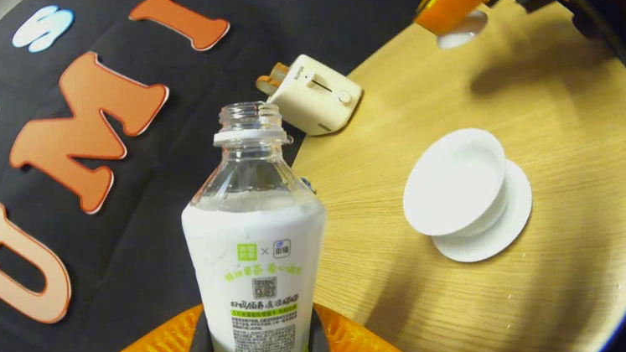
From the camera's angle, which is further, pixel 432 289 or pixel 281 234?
pixel 432 289

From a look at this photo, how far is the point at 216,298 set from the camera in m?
0.087

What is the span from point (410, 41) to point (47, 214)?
940mm

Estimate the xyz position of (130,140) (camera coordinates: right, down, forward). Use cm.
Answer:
(-39.8, -9.9, 49.0)

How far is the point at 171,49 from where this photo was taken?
1.831ft

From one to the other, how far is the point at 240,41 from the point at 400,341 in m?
0.782

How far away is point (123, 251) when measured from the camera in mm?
452

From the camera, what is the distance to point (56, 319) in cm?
31.9

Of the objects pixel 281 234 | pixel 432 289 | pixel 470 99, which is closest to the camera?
pixel 281 234

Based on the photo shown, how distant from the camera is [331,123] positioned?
0.529 m

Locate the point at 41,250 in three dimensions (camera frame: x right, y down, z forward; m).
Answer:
(-0.599, 0.183, 0.343)

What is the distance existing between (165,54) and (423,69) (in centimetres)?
60.3

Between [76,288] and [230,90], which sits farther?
[230,90]

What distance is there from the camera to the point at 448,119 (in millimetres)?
294

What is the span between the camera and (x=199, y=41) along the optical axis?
589mm

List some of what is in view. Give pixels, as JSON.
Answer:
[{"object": "water bottle", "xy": [255, 264]}, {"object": "teacup", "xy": [456, 181]}]

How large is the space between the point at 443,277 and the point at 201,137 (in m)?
0.581

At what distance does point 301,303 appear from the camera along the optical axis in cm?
9.5
